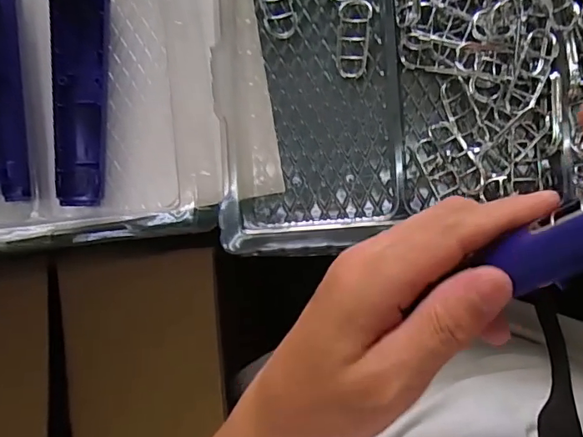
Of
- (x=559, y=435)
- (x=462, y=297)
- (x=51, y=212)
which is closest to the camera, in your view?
(x=462, y=297)

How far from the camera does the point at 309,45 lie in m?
0.348

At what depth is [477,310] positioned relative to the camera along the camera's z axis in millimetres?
184

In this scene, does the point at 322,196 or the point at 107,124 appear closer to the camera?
the point at 322,196

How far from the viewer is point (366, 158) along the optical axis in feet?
1.103

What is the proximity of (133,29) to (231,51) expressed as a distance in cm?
8.2

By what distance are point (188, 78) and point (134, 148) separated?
0.212ft

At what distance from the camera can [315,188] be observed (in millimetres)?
342

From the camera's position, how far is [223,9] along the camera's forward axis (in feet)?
1.132

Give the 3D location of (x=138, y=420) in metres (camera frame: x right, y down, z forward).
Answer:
(-0.200, 0.270, 0.701)

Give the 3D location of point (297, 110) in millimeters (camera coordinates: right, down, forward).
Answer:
(6, -75, 348)

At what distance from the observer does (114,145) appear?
1.231 feet

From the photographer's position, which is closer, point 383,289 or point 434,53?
point 383,289

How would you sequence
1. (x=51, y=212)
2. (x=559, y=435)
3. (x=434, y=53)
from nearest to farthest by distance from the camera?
(x=559, y=435), (x=434, y=53), (x=51, y=212)

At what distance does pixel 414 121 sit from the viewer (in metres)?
0.330

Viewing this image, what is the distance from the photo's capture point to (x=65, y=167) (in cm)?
36.9

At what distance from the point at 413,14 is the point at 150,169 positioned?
8.30 inches

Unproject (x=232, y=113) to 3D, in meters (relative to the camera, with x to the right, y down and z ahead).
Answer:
(-0.038, -0.071, 0.342)

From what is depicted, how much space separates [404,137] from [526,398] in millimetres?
192

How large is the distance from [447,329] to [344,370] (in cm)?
4.4

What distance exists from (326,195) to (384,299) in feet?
0.506

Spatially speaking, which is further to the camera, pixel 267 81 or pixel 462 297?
pixel 267 81

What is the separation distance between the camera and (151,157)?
14.65 inches
